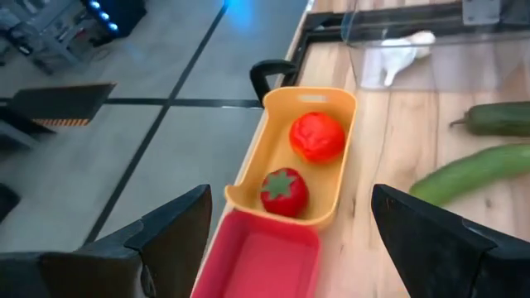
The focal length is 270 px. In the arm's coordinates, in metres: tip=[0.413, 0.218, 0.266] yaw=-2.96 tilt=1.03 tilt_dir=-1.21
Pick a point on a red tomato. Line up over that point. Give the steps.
Red tomato: at (284, 192)
Going straight down, the gripper lands: below the image
Offset right in the image ≈ -0.050 m
Offset up in the image ≈ 0.116 m
Image right, in the arm's axes = (cos(yaw), sin(yaw)) = (cos(-2.96), sin(-2.96)) = (-0.984, -0.181)
Image up, in the arm's axes = (-sin(yaw), cos(yaw)) = (0.181, -0.984)
Move = offset right × image right + offset up × image up = -0.050 × (-0.984, -0.181) + 0.116 × (0.181, -0.984) = (0.070, -0.105) m
New position = tip + move = (0.413, 0.218) + (0.070, -0.105) = (0.483, 0.113) m
Length of the move = √(0.070² + (-0.105)²) = 0.126 m
Already lined up (within 0.02 m)? 0.126 ≥ 0.02, so no
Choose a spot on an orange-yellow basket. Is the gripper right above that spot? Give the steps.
Orange-yellow basket: at (250, 167)
Going straight down, the gripper lands: below the image
Offset right in the image ≈ -0.102 m
Offset up in the image ≈ 0.173 m
Image right, in the arm's axes = (cos(yaw), sin(yaw)) = (cos(-2.96), sin(-2.96)) = (-0.984, -0.181)
Image up, in the arm's axes = (-sin(yaw), cos(yaw)) = (0.181, -0.984)
Move = offset right × image right + offset up × image up = -0.102 × (-0.984, -0.181) + 0.173 × (0.181, -0.984) = (0.132, -0.152) m
New position = tip + move = (0.413, 0.218) + (0.132, -0.152) = (0.545, 0.066) m
Length of the move = √(0.132² + (-0.152)²) = 0.201 m
Lined up (within 0.02 m)? 0.201 ≥ 0.02, so no
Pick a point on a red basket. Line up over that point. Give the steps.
Red basket: at (265, 257)
Going straight down, the gripper lands: below the image
Offset right in the image ≈ -0.095 m
Offset up in the image ≈ 0.058 m
Image right, in the arm's axes = (cos(yaw), sin(yaw)) = (cos(-2.96), sin(-2.96)) = (-0.984, -0.181)
Image up, in the arm's axes = (-sin(yaw), cos(yaw)) = (0.181, -0.984)
Move = offset right × image right + offset up × image up = -0.095 × (-0.984, -0.181) + 0.058 × (0.181, -0.984) = (0.104, -0.040) m
New position = tip + move = (0.413, 0.218) + (0.104, -0.040) = (0.517, 0.178) m
Length of the move = √(0.104² + (-0.040)²) = 0.111 m
Already lined up (within 0.02 m)? 0.111 ≥ 0.02, so no
